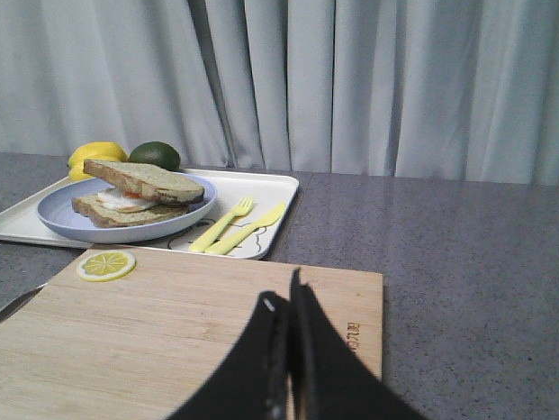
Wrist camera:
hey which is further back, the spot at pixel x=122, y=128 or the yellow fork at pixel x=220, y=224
spot at pixel x=122, y=128
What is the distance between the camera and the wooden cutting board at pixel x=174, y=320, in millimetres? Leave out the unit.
391
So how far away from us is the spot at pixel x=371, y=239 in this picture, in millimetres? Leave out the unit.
556
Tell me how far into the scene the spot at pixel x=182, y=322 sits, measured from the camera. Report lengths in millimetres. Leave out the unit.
390
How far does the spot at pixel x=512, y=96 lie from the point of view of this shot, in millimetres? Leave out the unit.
658
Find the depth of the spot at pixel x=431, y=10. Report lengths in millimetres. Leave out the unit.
623
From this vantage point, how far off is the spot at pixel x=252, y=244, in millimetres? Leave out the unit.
537
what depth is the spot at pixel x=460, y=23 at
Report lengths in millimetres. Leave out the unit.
644
